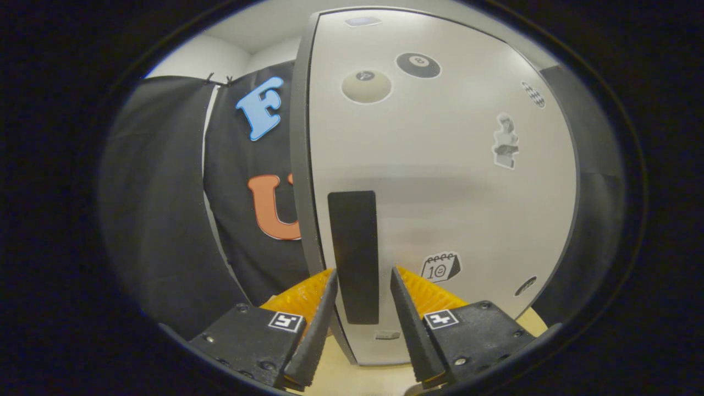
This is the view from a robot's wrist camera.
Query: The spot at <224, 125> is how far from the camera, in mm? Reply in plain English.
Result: The camera is separated from the spot at <224, 125> by 652 millimetres.
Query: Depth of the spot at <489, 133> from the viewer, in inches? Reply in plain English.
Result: From the viewpoint of this photo, the spot at <489, 133> is 4.7 inches away.
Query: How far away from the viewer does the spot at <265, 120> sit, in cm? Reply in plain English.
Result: The spot at <265, 120> has a depth from the camera of 66.7 centimetres.
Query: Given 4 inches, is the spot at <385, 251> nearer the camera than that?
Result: No.
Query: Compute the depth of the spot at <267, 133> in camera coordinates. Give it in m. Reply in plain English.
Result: Measured from the camera, the spot at <267, 133> is 0.675 metres away.
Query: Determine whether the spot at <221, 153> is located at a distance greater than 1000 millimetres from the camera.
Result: No.
